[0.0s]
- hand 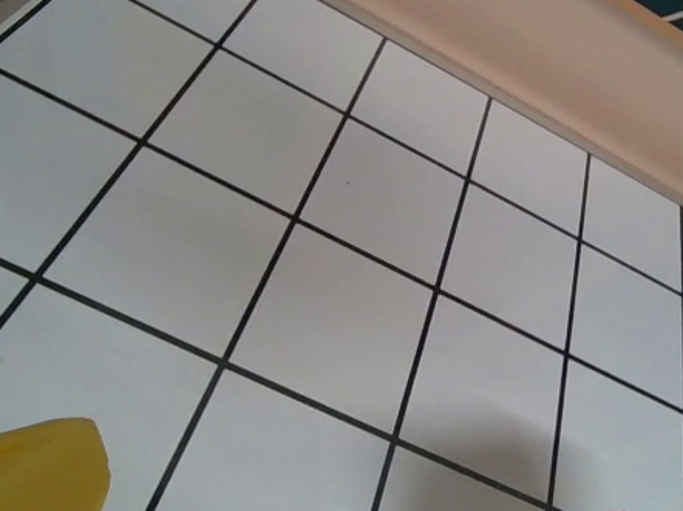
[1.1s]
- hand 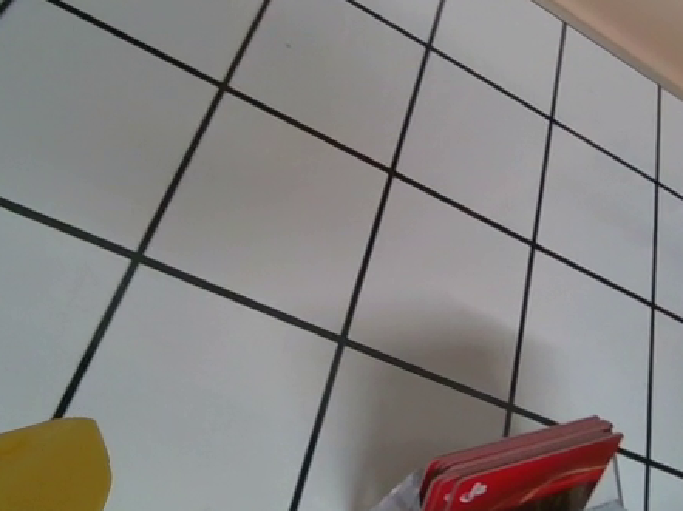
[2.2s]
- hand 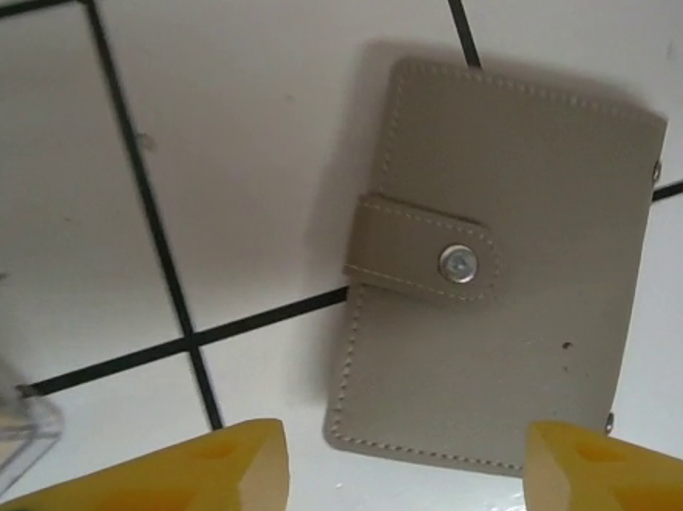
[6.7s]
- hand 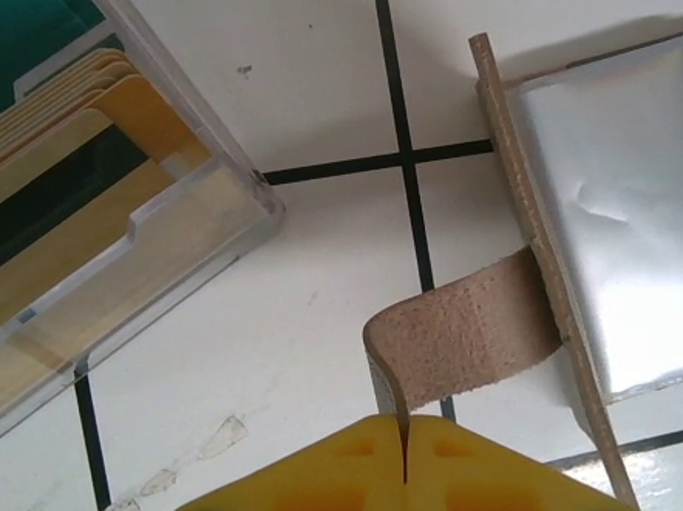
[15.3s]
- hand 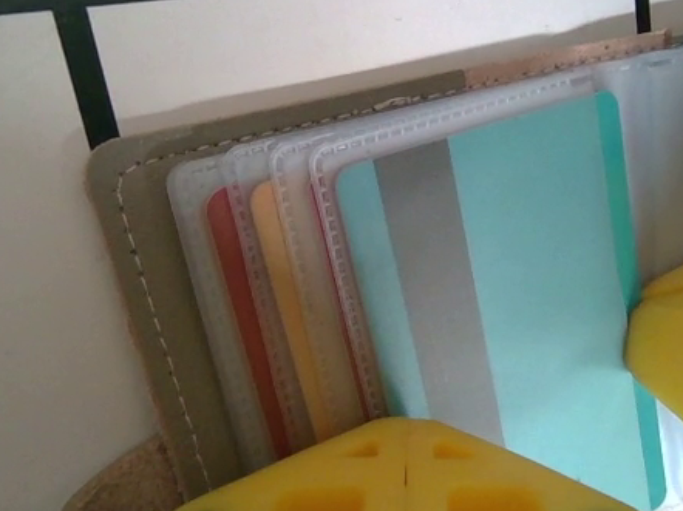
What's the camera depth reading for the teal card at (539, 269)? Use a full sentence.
The scene depth at the teal card at (539, 269) is 100 millimetres.
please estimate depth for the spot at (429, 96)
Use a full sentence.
From where the picture was taken, the spot at (429, 96) is about 97 millimetres away.
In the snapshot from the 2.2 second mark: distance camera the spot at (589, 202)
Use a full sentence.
The camera's distance to the spot at (589, 202) comes out to 159 millimetres.
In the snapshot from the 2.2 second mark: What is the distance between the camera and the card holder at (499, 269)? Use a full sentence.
Relative to the camera, the card holder at (499, 269) sits at a depth of 156 millimetres.
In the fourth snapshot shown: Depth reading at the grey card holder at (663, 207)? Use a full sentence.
The range from the camera to the grey card holder at (663, 207) is 162 millimetres.
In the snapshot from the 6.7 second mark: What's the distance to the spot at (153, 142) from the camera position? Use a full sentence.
From where the picture was taken, the spot at (153, 142) is about 131 millimetres away.
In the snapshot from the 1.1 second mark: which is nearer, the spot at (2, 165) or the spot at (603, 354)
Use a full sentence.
Between the spot at (2, 165) and the spot at (603, 354), the one that comes first in depth is the spot at (2, 165).
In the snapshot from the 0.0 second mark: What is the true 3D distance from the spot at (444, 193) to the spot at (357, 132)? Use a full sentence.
Taking depth into account, the spot at (444, 193) and the spot at (357, 132) are 75 millimetres apart.
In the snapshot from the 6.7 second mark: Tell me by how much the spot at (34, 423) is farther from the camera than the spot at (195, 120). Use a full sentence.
Along the optical axis, the spot at (34, 423) is offset behind the spot at (195, 120) by 43 millimetres.
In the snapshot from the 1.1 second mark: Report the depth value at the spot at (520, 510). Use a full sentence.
The camera's distance to the spot at (520, 510) comes out to 241 millimetres.
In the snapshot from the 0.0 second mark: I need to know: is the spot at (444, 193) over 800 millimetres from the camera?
no
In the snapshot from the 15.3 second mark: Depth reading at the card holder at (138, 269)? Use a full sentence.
The card holder at (138, 269) is at a depth of 83 millimetres.
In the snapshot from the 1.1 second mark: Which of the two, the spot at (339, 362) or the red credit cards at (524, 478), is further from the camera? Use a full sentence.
From the camera's viewpoint, the farther of the spot at (339, 362) and the red credit cards at (524, 478) is the spot at (339, 362).
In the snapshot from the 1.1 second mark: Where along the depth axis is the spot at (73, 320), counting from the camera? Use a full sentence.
The z-distance from the camera to the spot at (73, 320) is 252 millimetres.
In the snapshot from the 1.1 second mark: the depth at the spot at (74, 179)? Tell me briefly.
The spot at (74, 179) sits 270 millimetres from the camera.
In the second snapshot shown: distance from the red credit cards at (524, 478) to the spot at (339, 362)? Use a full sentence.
The vector from the red credit cards at (524, 478) to the spot at (339, 362) has a length of 98 millimetres.
